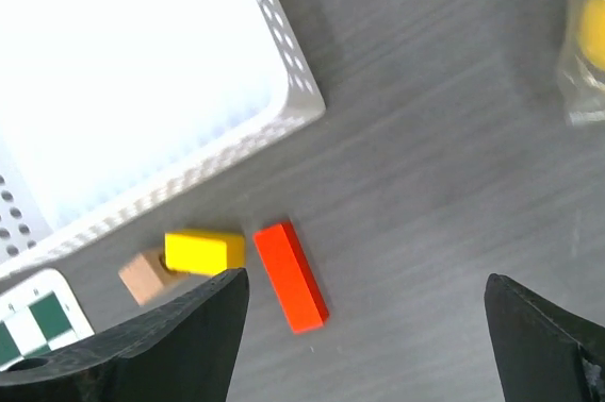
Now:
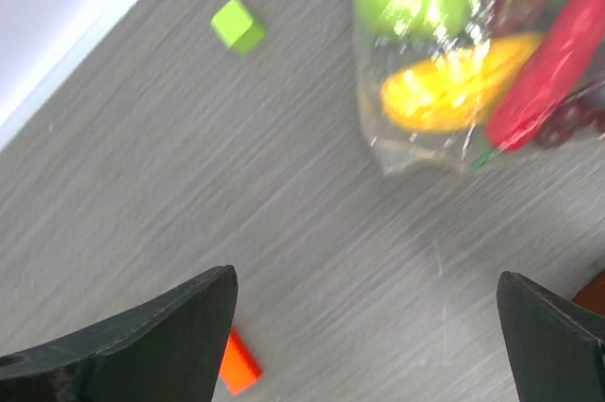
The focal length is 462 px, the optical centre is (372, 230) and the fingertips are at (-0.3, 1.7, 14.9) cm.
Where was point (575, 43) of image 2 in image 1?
out of view
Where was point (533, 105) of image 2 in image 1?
out of view
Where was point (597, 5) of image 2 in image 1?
out of view
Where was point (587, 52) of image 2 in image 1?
out of view
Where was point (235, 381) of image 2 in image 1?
[299, 318]
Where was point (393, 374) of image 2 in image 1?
[481, 352]
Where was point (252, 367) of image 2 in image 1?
[320, 308]
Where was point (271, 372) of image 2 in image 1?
[338, 318]
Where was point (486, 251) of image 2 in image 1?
out of view
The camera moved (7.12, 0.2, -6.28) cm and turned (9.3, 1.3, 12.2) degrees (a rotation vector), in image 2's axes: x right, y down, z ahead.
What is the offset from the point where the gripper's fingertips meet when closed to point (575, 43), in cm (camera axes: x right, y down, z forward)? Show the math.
Same point in image 1: out of view, so can't triangulate
Depth ~ 23.7 cm
Right of the camera = (x - centre x) * depth / focal length = (575 - 372) * 23.7 / 462 = 10.4 cm
Down from the camera = (y - centre y) * depth / focal length = (43 - 230) * 23.7 / 462 = -9.6 cm
From the fingertips = (right, down, depth) - fingertips = (10.4, -9.6, 23.7) - (-0.3, 1.7, 14.9) = (10.7, -11.3, 8.8) cm
Would the fingertips close on that exact spot? no
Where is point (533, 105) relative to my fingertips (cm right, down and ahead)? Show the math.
Same point in image 1: out of view, so can't triangulate
Depth ~ 25.0 cm
Right of the camera = (x - centre x) * depth / focal length = (533 - 372) * 25.0 / 462 = 8.7 cm
Down from the camera = (y - centre y) * depth / focal length = (105 - 230) * 25.0 / 462 = -6.8 cm
From the fingertips = (right, down, depth) - fingertips = (8.7, -6.8, 25.0) - (-0.3, 1.7, 14.9) = (9.0, -8.5, 10.1) cm
Would the fingertips close on that exact spot? no
